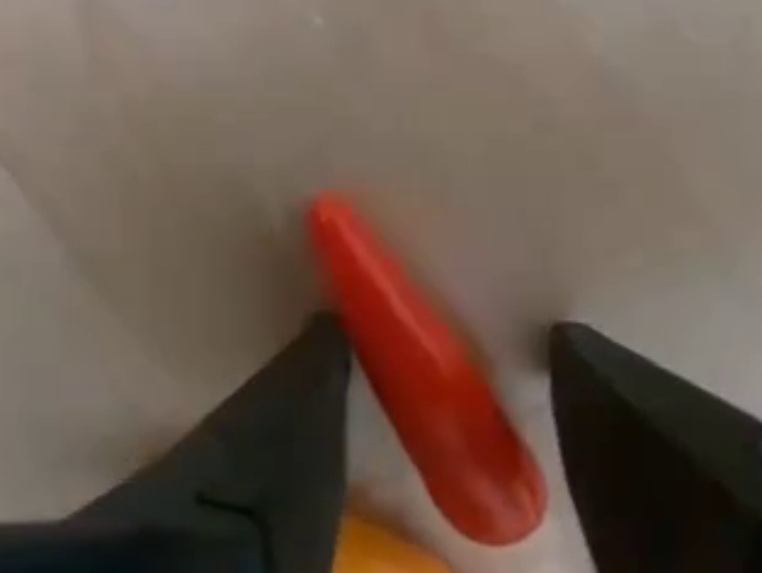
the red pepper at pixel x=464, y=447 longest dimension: 54 mm
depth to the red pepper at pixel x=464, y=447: 102 mm
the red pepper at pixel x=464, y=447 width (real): 13 mm
